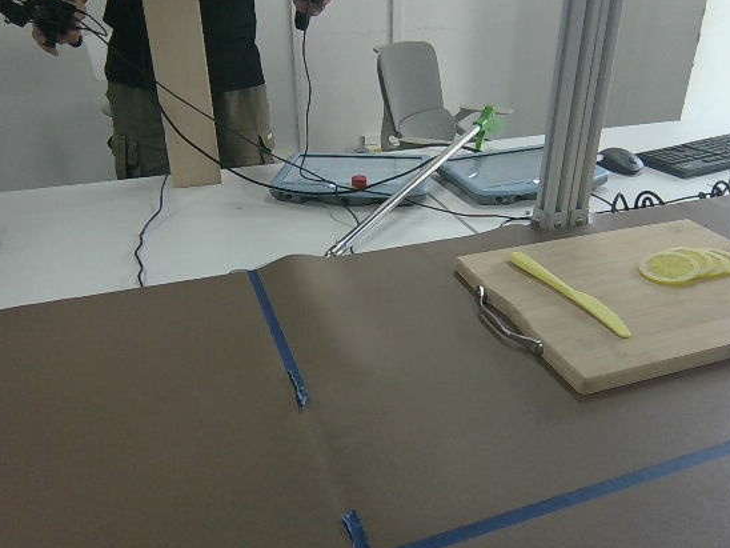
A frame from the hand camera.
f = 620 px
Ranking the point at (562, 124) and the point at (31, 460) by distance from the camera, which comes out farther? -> point at (562, 124)
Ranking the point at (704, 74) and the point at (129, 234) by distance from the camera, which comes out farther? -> point at (704, 74)
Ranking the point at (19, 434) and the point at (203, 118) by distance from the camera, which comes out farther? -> point at (203, 118)
